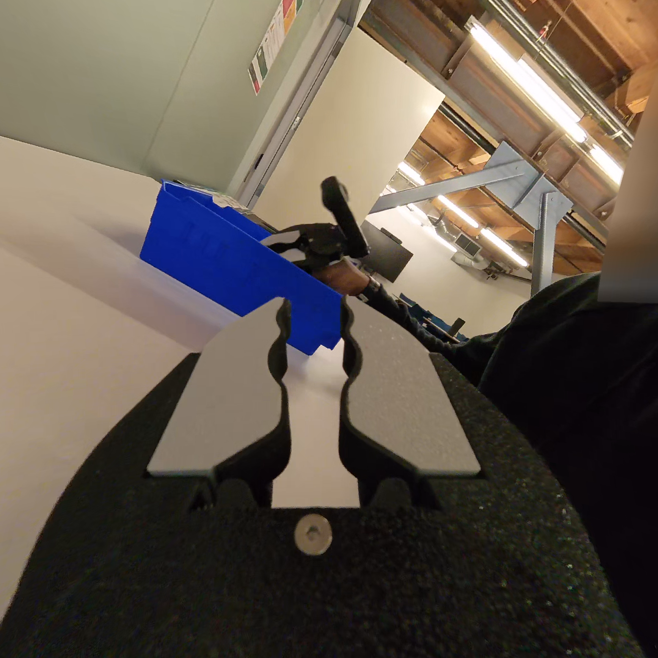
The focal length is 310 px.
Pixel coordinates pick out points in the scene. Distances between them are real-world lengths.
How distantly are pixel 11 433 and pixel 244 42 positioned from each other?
1.411 m

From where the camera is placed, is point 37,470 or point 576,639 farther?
point 37,470

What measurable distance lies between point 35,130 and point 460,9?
13.154 feet

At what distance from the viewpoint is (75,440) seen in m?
0.147

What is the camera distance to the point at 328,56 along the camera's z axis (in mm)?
2531

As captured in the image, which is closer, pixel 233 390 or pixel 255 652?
pixel 255 652

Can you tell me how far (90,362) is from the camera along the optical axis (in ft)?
0.636

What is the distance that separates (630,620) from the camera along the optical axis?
0.192m

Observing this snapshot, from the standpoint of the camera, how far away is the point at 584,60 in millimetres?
2811

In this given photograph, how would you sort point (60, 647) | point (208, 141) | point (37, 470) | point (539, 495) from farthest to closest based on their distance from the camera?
point (208, 141), point (37, 470), point (539, 495), point (60, 647)

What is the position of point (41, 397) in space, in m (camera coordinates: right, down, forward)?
(-0.152, 0.036, 0.155)

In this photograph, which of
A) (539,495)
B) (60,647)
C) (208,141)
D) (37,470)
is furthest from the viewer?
(208,141)

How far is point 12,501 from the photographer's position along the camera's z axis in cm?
11.4

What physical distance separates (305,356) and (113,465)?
372 mm

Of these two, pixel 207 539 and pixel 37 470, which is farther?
pixel 37 470

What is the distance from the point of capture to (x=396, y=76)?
2551mm

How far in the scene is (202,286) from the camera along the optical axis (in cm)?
39.3

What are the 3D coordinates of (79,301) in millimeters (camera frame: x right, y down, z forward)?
(-202, -22, 237)

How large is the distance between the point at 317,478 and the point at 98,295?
0.243 m

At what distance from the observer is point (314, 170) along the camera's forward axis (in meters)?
2.719

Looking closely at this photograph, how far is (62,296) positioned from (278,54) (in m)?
1.765

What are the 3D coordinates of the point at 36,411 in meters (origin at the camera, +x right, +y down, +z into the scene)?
(-0.147, 0.041, 0.147)

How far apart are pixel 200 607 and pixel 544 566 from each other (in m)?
0.054
